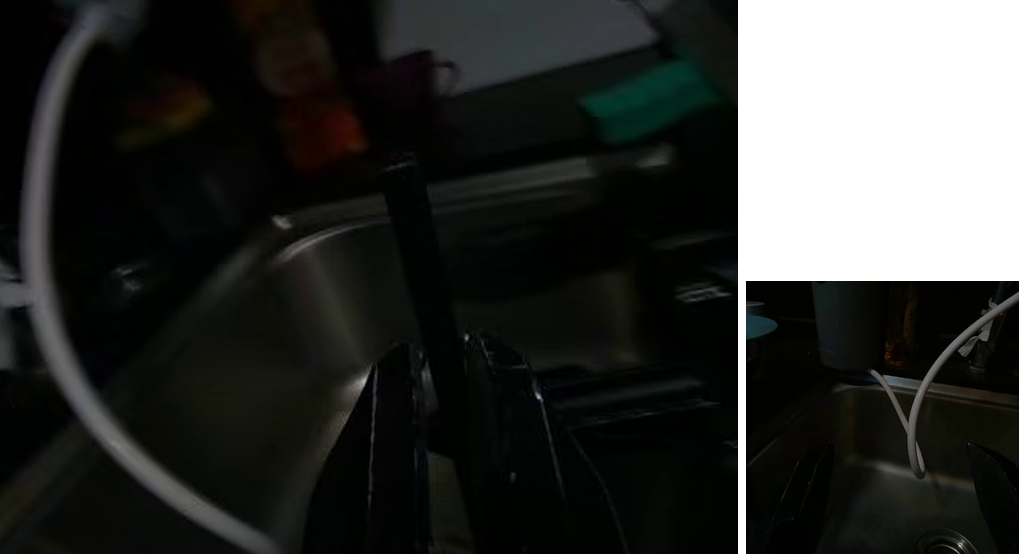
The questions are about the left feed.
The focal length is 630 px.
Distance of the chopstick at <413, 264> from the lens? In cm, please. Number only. 8.9
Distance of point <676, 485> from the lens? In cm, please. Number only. 15.0
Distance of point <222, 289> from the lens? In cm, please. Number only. 55.6
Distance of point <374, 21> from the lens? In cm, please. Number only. 73.9
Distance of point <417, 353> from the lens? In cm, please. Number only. 10.1
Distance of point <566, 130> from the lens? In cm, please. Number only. 53.2
